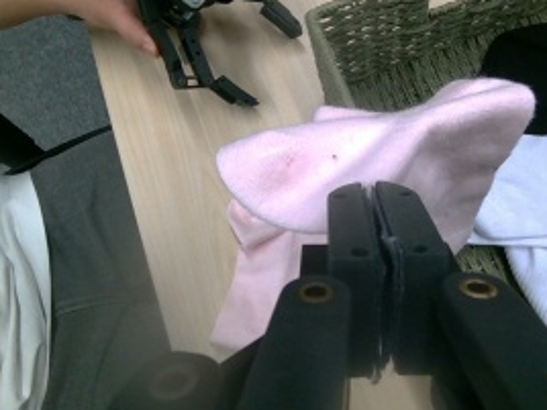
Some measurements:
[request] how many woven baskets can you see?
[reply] there's one woven basket.
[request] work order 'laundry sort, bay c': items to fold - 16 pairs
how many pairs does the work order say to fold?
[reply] 16 pairs
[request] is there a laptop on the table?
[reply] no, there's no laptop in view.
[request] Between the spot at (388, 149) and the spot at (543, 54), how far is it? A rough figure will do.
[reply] 304 millimeters
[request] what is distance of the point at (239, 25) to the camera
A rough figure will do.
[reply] 437 millimeters
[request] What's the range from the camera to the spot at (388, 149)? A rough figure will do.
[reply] 125 millimeters
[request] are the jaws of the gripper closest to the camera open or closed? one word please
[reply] closed
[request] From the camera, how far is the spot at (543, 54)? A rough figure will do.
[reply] 336 millimeters
